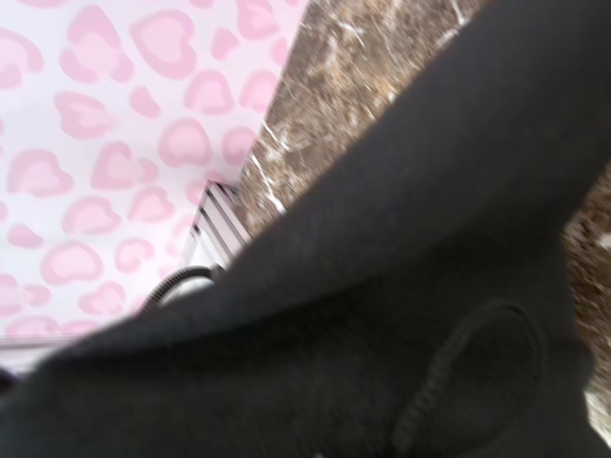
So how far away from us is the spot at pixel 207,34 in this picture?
Approx. 52.2 centimetres.
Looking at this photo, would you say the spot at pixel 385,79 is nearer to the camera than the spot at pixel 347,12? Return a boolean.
True
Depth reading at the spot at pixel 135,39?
Approx. 49.4 centimetres.
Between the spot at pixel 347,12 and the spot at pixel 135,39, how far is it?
Approx. 25.3 centimetres.
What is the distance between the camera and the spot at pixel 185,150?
Approx. 57.8 centimetres.
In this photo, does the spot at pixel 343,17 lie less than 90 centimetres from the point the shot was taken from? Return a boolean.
True
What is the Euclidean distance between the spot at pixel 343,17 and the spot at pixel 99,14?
Approx. 26.9 centimetres.
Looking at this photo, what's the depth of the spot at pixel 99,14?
Approx. 47.1 centimetres.
